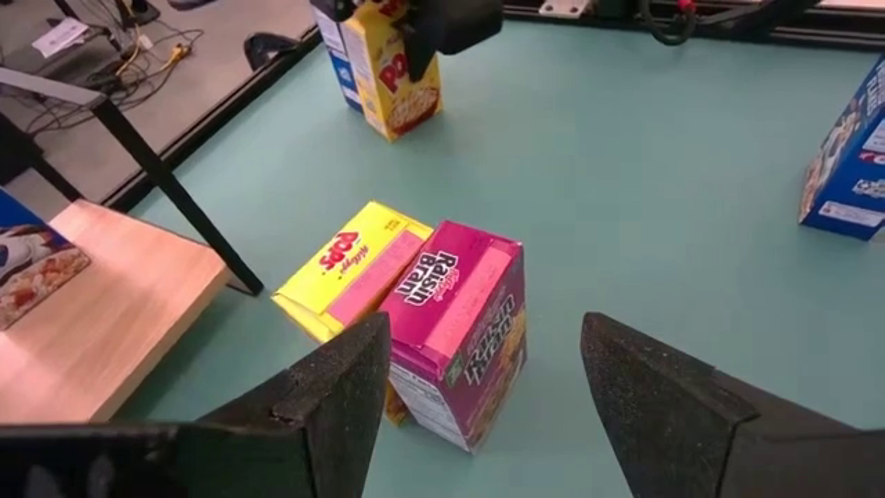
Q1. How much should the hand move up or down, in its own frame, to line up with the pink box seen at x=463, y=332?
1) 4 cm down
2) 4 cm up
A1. 1) 4 cm down

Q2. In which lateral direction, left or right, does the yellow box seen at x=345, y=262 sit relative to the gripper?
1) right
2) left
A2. 2) left

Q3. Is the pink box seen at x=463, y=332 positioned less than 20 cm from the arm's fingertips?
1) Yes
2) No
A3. 1) Yes

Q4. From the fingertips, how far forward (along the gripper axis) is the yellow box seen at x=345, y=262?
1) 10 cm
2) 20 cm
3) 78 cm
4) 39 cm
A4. 1) 10 cm

